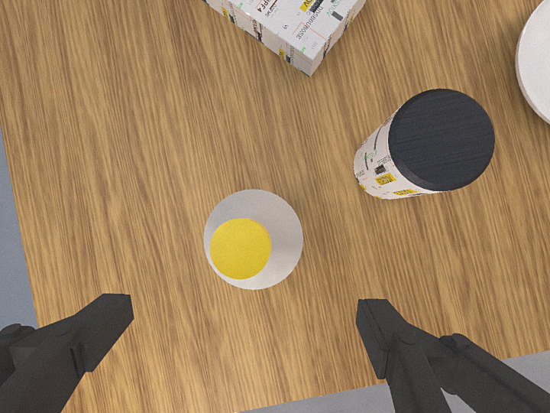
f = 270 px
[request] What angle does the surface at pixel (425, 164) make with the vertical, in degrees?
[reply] 90
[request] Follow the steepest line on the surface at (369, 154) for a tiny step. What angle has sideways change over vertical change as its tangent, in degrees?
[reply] 0
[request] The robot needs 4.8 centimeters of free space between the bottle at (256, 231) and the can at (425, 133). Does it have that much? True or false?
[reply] true
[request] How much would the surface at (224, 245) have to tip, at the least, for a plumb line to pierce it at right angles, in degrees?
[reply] 0
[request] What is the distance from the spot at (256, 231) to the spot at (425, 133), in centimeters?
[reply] 14.2
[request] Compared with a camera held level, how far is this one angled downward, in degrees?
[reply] 87
